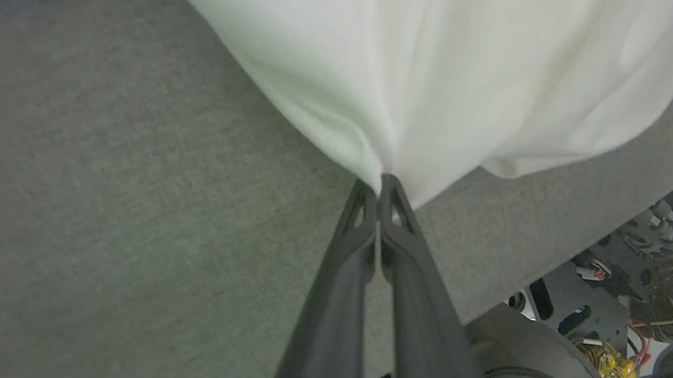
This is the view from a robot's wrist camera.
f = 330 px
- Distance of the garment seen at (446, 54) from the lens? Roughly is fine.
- 0.10 metres.
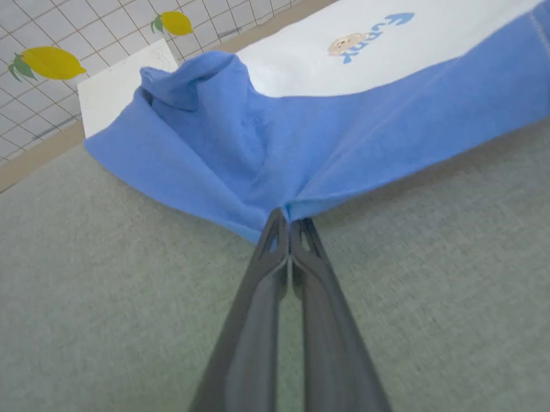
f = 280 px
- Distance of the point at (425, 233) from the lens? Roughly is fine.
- 0.13 metres.
